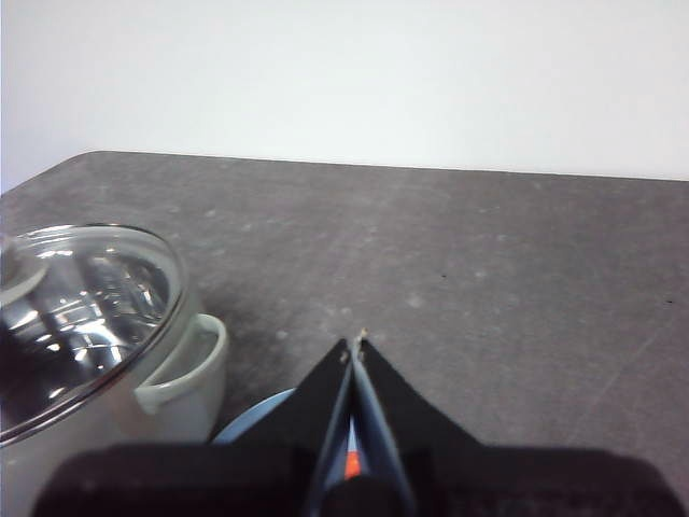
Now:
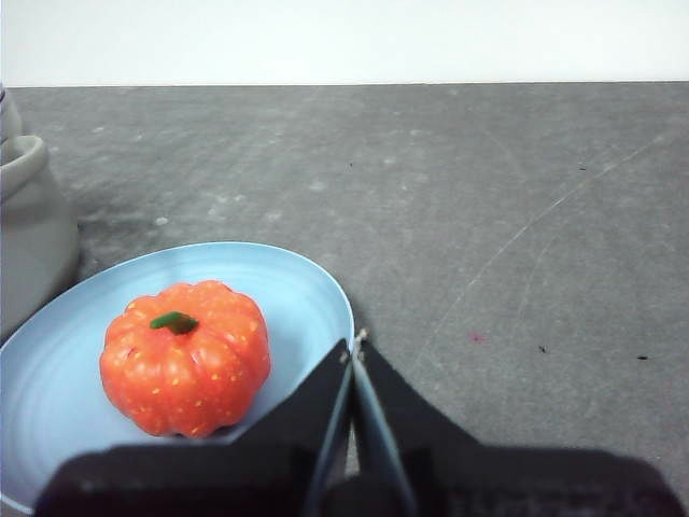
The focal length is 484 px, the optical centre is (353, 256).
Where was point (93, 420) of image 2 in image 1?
out of view
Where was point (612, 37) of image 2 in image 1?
out of view
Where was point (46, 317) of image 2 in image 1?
hidden
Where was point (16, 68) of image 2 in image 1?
[128, 135]
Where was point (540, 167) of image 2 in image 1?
[629, 296]
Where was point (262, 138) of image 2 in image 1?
[358, 235]
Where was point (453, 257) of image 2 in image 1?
[550, 406]
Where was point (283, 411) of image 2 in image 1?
on the gripper
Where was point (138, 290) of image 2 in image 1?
hidden
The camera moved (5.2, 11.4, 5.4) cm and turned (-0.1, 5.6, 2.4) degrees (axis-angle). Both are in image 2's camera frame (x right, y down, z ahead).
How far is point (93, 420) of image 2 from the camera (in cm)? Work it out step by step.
Match in image 1: out of view, so can't triangulate
Estimated depth ≈ 25.9 cm
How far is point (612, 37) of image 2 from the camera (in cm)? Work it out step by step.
Match in image 1: out of view, so can't triangulate
Estimated depth ≈ 64.2 cm
